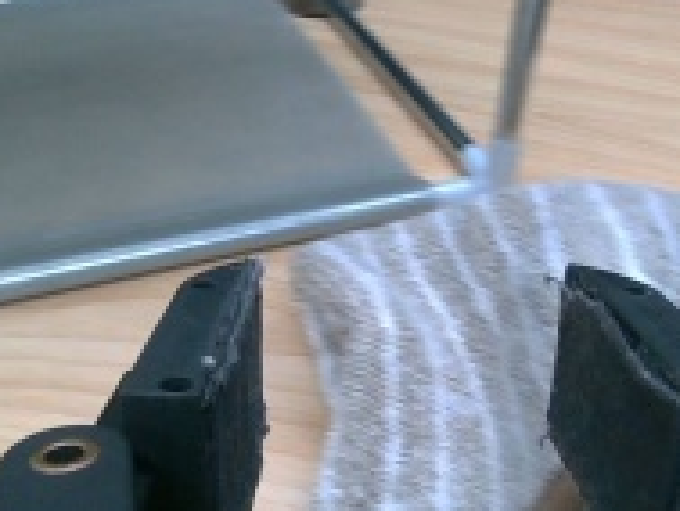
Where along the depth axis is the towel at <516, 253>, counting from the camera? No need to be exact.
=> 20 centimeters
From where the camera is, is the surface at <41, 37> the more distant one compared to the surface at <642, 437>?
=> yes
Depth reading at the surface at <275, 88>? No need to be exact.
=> 36 centimeters
